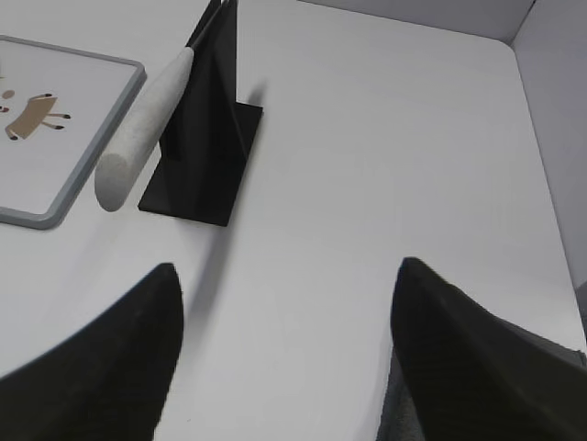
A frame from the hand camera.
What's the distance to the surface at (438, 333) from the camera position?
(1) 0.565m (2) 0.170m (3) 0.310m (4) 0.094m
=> (4)
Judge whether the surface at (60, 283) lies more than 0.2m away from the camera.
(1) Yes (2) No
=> (1)
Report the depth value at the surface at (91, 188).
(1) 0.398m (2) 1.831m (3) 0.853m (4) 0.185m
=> (1)
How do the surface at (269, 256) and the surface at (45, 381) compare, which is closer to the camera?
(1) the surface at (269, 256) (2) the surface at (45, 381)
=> (2)
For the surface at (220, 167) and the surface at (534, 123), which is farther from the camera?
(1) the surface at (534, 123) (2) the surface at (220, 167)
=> (1)
